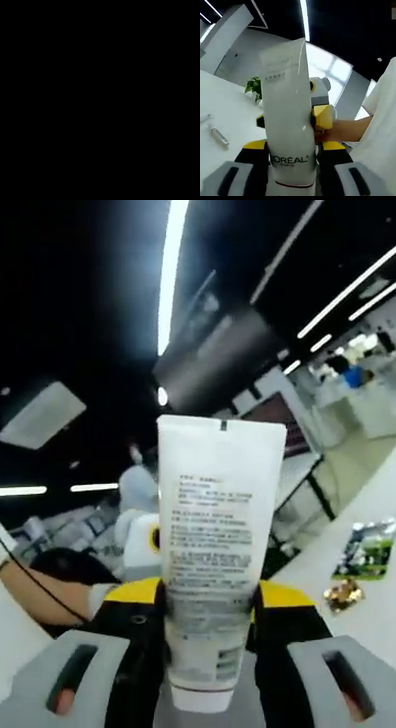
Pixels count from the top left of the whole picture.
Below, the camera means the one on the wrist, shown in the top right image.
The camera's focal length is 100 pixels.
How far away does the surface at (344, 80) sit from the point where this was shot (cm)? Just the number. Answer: 258.7
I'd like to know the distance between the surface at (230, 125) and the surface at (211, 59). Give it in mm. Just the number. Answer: 2846
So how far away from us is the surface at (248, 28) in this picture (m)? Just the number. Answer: 3.170
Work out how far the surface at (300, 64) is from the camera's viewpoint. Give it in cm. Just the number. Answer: 9.4
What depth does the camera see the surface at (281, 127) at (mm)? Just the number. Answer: 82
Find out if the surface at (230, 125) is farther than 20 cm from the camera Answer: yes
